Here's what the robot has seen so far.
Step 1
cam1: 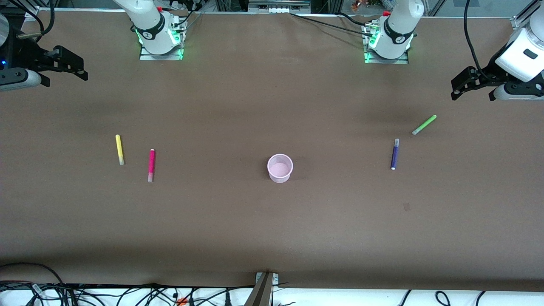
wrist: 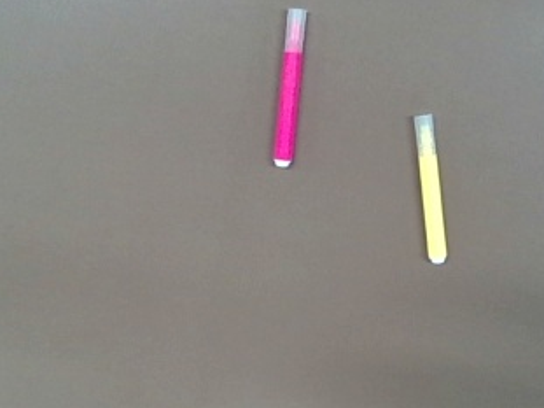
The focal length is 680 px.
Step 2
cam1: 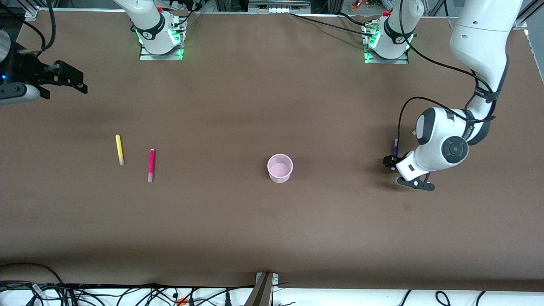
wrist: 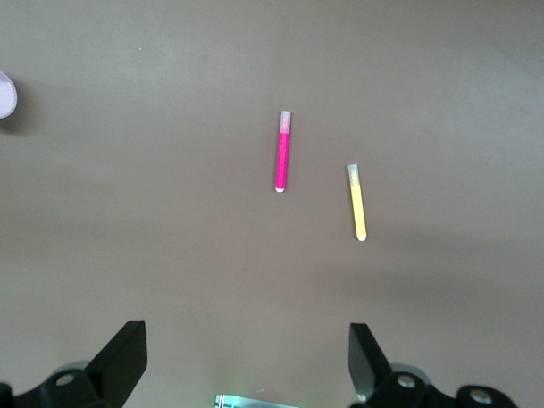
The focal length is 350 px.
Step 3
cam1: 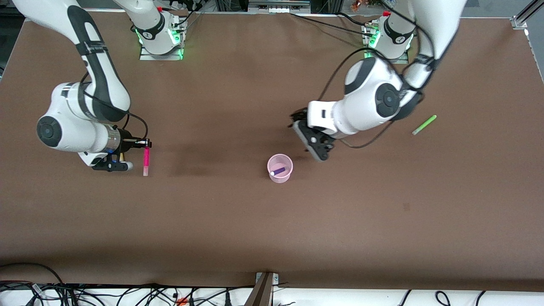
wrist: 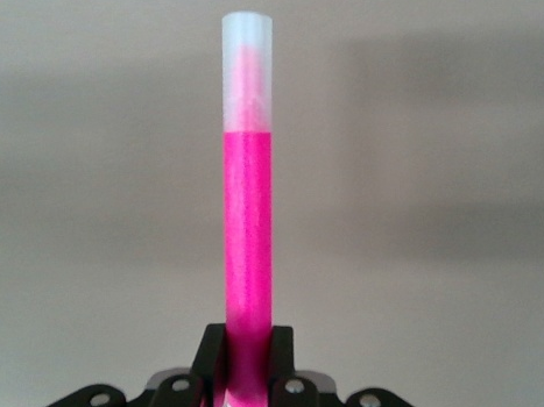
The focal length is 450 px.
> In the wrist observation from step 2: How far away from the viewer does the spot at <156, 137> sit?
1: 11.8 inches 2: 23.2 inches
2
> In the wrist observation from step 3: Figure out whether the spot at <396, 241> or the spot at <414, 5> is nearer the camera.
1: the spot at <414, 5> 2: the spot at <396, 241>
1
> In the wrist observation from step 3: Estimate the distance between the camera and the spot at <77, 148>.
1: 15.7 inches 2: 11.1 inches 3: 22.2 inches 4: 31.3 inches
2
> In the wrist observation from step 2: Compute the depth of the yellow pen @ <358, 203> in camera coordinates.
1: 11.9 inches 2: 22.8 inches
2
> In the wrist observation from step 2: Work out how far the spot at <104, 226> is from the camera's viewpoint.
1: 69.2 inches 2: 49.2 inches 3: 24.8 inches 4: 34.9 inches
3
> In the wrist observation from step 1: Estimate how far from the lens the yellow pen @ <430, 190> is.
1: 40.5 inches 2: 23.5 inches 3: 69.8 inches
2
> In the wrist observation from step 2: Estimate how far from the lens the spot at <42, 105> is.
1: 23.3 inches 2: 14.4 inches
1
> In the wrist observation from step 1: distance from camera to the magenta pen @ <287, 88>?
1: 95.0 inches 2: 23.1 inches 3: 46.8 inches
2
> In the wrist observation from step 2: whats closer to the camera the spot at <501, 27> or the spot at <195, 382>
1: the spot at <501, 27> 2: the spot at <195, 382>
1
